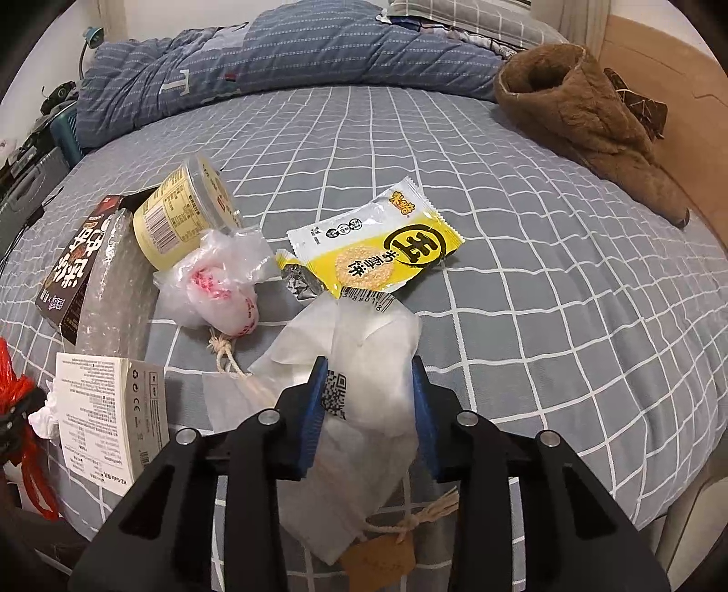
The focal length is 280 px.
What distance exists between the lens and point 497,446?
6.2cm

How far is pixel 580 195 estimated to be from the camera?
0.943ft

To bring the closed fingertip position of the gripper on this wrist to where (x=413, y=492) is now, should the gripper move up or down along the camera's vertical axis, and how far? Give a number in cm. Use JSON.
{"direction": "down", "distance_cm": 5.9}

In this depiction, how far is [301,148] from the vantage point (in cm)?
33.4

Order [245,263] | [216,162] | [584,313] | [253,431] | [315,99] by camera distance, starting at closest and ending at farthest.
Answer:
[253,431] < [245,263] < [584,313] < [216,162] < [315,99]

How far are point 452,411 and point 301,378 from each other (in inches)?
2.75

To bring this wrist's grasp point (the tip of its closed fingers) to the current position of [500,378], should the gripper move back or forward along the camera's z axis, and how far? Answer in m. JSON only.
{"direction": "forward", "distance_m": 0.024}

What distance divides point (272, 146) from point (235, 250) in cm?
29.0

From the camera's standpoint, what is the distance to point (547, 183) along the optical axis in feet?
0.973

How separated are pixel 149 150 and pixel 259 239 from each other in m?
0.589

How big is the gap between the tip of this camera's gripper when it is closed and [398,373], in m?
0.019

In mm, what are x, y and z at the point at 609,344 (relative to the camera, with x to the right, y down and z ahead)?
(195, 38, 165)

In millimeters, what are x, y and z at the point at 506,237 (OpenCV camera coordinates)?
(122, -53, 229)

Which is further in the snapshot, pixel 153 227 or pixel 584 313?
pixel 584 313

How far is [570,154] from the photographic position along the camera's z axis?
0.380 metres

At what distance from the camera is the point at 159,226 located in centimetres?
14.7

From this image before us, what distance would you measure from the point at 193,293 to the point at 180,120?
77.7cm

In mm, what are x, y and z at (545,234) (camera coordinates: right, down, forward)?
(174, -63, 237)

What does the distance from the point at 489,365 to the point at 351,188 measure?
0.202 meters

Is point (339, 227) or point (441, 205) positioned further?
point (441, 205)

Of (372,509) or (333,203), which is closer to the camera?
(372,509)

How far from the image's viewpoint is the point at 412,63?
1.768 ft

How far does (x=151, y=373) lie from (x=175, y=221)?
0.099 meters

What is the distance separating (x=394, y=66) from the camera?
55.0 cm

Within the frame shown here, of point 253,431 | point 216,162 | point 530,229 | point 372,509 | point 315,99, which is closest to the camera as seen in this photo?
point 253,431

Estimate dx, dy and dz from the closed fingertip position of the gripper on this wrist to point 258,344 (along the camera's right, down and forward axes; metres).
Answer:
(-0.070, -0.008, 0.033)

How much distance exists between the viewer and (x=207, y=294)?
0.424 feet
